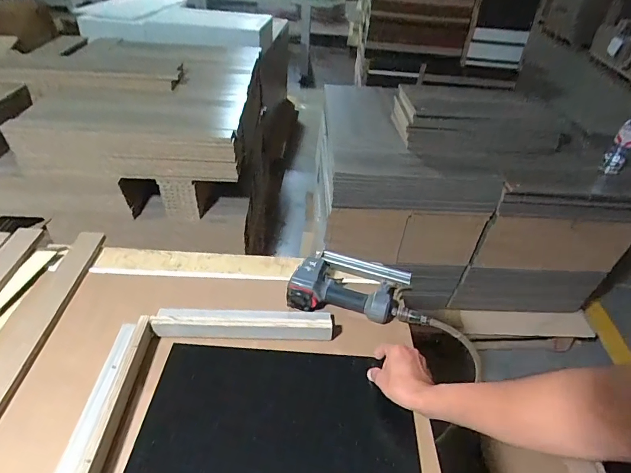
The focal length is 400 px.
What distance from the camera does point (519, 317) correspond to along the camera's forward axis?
1.552 meters

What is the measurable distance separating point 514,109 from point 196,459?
4.217 feet

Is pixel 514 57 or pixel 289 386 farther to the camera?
pixel 514 57

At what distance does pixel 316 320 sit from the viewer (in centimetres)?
72.1

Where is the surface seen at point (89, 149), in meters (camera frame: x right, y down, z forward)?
(-0.696, -0.267, 1.227)

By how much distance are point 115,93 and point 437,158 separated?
1113mm

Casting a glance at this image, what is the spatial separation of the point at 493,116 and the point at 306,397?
102.2 centimetres

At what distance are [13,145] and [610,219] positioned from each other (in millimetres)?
1793

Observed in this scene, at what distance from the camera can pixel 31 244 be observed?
85.9 cm

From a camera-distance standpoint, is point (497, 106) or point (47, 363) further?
point (497, 106)

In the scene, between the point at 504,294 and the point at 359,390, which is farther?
the point at 504,294

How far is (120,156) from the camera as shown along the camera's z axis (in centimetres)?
119.0

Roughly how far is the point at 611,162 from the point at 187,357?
128.3cm

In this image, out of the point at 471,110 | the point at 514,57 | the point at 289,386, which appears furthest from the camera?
the point at 514,57

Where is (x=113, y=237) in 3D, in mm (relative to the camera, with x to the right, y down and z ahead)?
(-705, 5, 1397)

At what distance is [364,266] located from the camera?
0.846 m

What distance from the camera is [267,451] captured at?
60.3 cm

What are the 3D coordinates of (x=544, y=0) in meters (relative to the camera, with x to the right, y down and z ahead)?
(0.854, -0.882, 1.465)

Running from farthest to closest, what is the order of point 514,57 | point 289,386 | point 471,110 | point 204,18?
point 204,18
point 514,57
point 471,110
point 289,386

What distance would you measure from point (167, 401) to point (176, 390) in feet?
0.073

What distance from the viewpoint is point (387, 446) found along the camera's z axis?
603mm

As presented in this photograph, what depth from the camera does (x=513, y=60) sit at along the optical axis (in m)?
1.704

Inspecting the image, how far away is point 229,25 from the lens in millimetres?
1894
